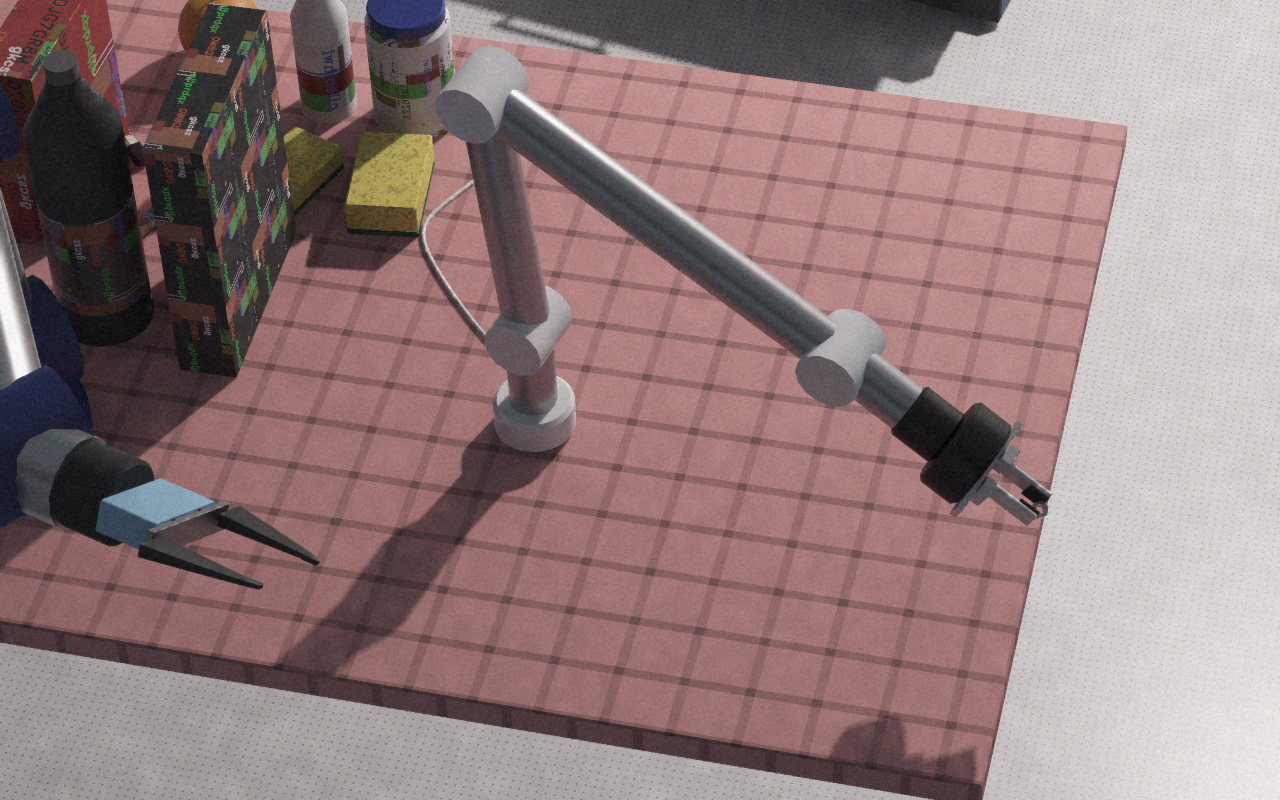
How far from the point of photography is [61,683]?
14.169ft

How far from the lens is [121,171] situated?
11.058 ft

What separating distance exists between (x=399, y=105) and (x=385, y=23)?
0.310 ft

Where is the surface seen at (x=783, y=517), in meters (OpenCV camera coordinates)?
(0.126, 0.103, 3.320)

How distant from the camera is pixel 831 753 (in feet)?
10.290

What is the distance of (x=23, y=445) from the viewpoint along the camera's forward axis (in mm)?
2949

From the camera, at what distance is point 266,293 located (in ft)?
11.541

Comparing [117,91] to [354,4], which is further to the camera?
[354,4]

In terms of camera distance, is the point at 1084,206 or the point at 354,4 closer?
the point at 1084,206

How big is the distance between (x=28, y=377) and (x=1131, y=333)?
6.531 feet

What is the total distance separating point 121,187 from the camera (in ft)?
11.088

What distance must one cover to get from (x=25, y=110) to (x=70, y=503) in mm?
651

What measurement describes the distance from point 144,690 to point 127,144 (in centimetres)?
86.6

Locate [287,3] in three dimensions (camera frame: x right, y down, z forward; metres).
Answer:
(-0.480, -0.540, 5.140)

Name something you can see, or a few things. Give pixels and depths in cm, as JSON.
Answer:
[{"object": "box", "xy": [221, 189], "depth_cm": 332.9}, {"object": "sponge", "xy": [389, 184], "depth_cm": 357.8}]

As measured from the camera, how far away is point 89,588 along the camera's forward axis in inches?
129.41

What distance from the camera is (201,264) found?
335.9cm

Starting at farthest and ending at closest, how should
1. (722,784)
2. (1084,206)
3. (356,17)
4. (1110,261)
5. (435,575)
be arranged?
(356,17) → (1110,261) → (722,784) → (1084,206) → (435,575)
